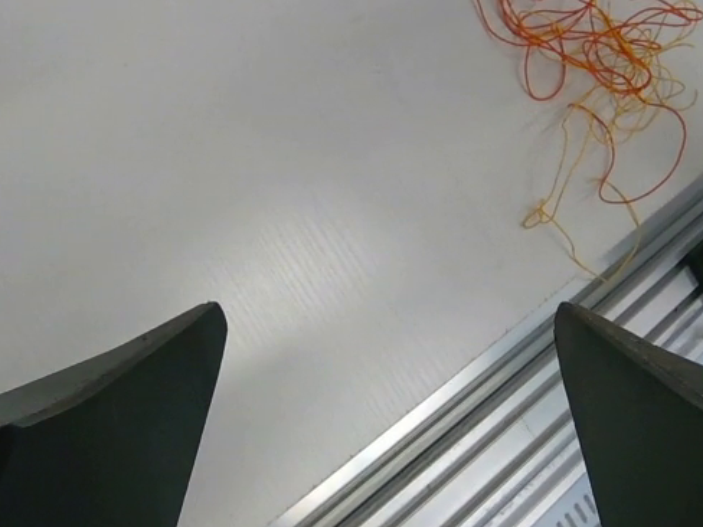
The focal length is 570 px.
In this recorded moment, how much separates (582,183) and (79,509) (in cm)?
46.3

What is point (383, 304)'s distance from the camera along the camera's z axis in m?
0.405

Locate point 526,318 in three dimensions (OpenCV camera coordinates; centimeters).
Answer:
(13.9, 4.4, 43.9)

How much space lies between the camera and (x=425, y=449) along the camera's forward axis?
15.89 inches

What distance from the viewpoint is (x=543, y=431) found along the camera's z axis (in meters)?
0.431

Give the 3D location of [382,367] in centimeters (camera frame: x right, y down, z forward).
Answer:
(2.2, 7.3, 39.9)

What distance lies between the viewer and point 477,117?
445mm

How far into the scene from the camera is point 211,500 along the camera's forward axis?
0.358 meters

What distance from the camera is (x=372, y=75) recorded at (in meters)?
0.422

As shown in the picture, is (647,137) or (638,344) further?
(647,137)

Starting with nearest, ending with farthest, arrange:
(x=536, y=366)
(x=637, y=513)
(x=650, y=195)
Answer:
1. (x=637, y=513)
2. (x=536, y=366)
3. (x=650, y=195)

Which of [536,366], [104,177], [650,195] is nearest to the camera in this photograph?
[104,177]

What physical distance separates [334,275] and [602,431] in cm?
29.0

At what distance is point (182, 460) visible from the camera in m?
0.126

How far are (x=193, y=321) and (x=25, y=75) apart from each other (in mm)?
301

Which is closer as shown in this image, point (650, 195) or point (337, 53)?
point (337, 53)

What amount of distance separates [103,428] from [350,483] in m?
0.318

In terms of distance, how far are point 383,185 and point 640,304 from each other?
25.3cm

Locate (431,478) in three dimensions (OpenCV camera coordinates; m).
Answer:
(0.057, 0.153, 0.401)

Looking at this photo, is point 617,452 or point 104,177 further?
point 104,177

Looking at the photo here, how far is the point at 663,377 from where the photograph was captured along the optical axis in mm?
89

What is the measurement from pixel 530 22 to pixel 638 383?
0.453 meters

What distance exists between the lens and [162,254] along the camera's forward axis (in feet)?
1.196
